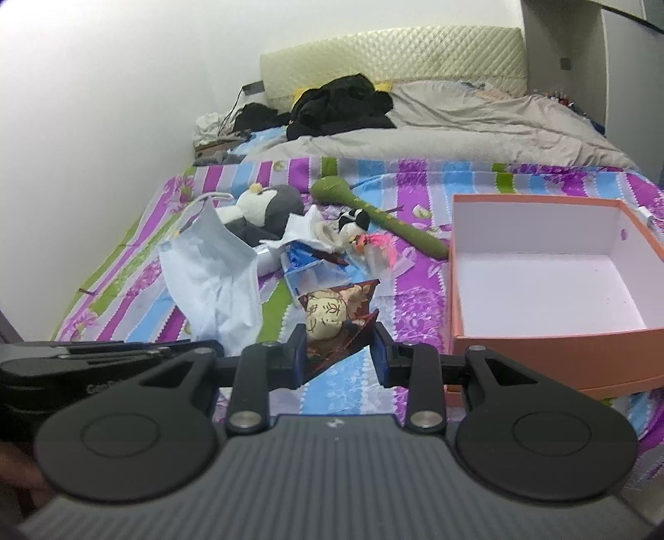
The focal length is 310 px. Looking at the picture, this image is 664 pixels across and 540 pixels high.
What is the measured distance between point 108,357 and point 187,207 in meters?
0.966

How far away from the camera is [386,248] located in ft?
1.752

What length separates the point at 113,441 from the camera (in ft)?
0.129

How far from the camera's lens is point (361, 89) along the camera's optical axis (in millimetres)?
1150

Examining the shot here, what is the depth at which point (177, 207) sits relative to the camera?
972 mm

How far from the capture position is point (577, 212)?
41.0cm

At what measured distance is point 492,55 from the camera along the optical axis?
59.11 inches

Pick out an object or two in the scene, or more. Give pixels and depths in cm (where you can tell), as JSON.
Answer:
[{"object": "small dark red snack packet", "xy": [338, 319], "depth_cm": 14.0}, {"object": "open orange box", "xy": [552, 332]}]

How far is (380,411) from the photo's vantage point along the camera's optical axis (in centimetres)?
32.4

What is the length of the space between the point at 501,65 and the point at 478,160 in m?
1.443

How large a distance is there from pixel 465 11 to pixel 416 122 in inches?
50.65

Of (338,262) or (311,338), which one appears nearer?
(311,338)

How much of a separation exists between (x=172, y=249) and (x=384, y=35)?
2019 millimetres

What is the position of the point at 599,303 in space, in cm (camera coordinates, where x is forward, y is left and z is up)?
(35.0, -41.2, -7.6)

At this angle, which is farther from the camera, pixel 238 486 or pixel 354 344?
pixel 354 344

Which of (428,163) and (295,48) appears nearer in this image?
(428,163)

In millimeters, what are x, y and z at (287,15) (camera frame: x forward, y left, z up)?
(1649, 348, 1668)

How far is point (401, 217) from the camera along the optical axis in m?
0.651
